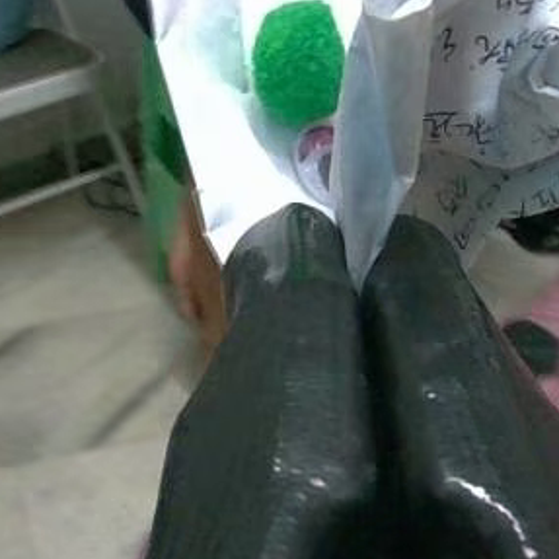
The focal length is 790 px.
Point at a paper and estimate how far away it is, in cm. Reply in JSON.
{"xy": [540, 24], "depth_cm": 10.3}
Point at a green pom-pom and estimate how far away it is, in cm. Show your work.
Position in the image: (297, 53)
Endpoints: (298, 2), (298, 127)
Span in pixels = 127 − 2 = 125 px
Physical span ≈ 1.9 cm
Distance from the camera = focal length × physical span ÷ span in pixels = 790 × 1.9 ÷ 125 = 12.0 cm
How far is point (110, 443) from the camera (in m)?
1.089
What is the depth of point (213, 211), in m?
0.105
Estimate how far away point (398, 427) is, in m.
0.062
